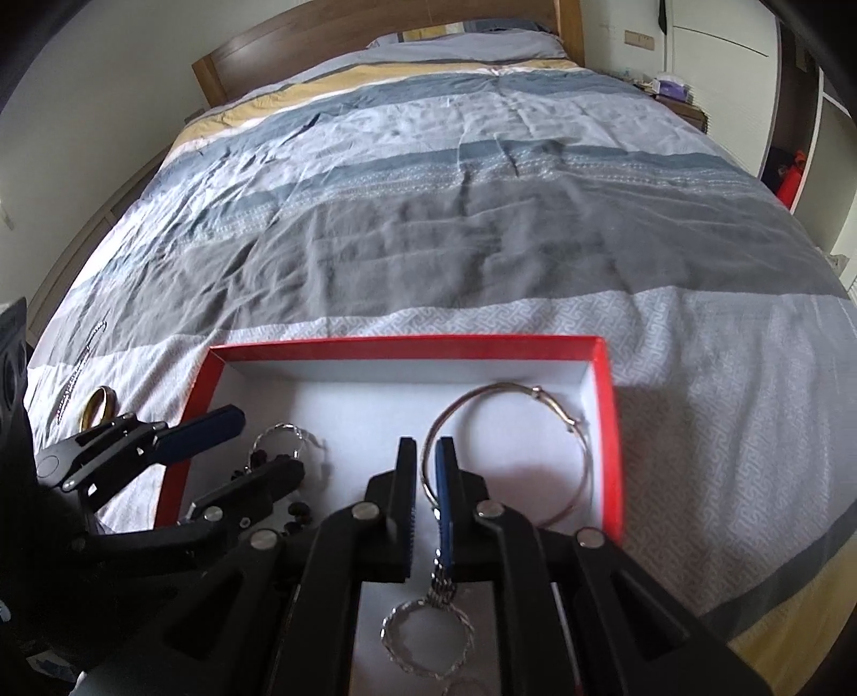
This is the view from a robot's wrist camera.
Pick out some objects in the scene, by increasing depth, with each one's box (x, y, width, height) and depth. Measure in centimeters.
- silver twisted ring: [381, 597, 94, 83], 11.0 cm
- red and white box: [156, 335, 467, 359], 16.4 cm

